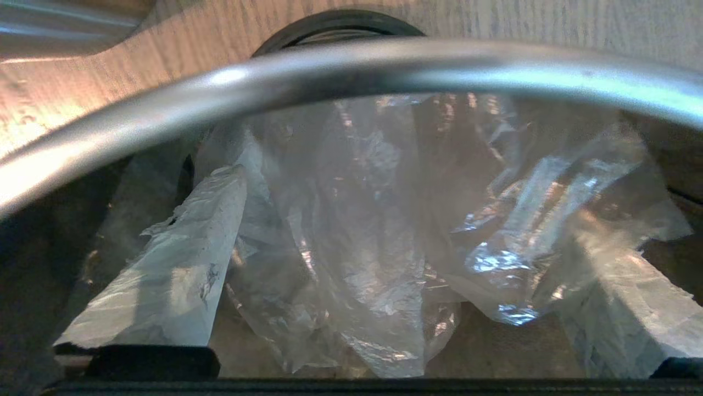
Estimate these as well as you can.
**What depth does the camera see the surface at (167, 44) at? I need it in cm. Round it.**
Roughly 32 centimeters

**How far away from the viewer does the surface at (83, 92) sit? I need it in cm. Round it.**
Roughly 33 centimeters

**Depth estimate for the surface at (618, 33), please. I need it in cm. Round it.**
Roughly 34 centimeters

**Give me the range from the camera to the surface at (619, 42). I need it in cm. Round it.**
Roughly 34 centimeters

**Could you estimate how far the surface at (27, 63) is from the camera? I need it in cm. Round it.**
Roughly 32 centimeters

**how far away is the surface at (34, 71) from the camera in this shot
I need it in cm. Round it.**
Roughly 32 centimeters

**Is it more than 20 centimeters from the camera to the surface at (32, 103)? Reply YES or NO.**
YES

